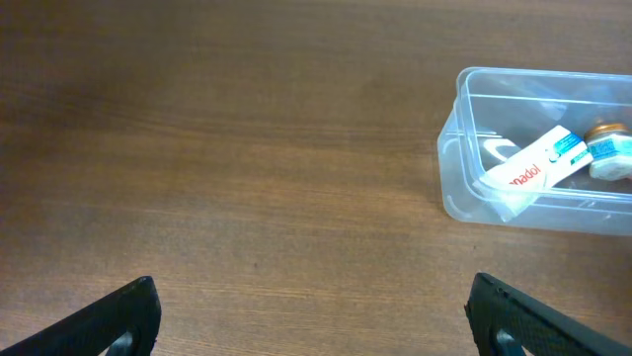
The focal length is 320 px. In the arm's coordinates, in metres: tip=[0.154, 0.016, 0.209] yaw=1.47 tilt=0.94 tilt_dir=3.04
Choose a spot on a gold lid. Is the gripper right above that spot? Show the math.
Gold lid: at (602, 129)
Going straight down, the gripper lands at: (313, 329)
Gap right in the picture: about 0.316 m
Gap up in the picture: about 0.202 m
Picture right, in the arm's axes = (cos(yaw), sin(yaw)) = (cos(1.47), sin(1.47)) = (0.101, 0.995)
Picture up, in the arm's axes = (-sin(yaw), cos(yaw)) = (-0.995, 0.101)
Move = gap right * picture right + gap up * picture up = 0.316 * (0.101, 0.995) + 0.202 * (-0.995, 0.101) = (-0.169, 0.335) m
Target = tip + move = (0.154, 0.016) + (-0.169, 0.335) = (-0.015, 0.351) m
Length of the move = sqrt((-0.169)^2 + 0.335^2) = 0.375 m
Lined up (within 0.02 m)? 0.375 >= 0.02, so no
